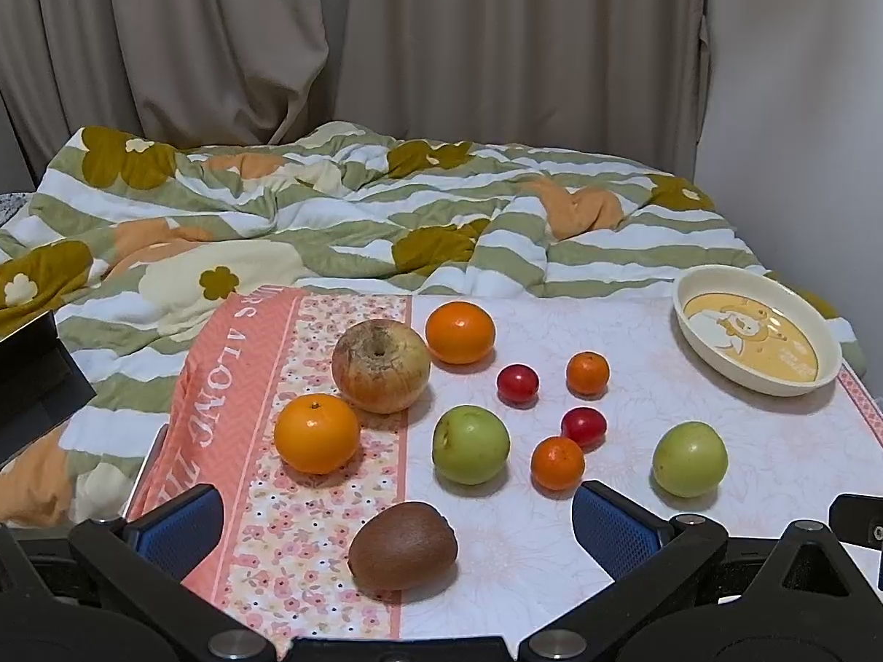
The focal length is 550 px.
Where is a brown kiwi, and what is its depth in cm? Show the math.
Pixel: (405, 545)
Edge pixels: (351, 570), (450, 526)
Span in pixels = √((450 - 351)² + (570 - 526)²) = 108 px
Physical span ≈ 6.2 cm
Depth = focal length · physical span / span in pixels = 550 · 6.2 / 108 = 31.6 cm
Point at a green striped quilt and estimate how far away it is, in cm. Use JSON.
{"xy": [134, 237], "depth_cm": 94.2}
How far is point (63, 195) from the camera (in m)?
0.99
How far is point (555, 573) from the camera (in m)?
0.31
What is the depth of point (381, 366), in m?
0.38
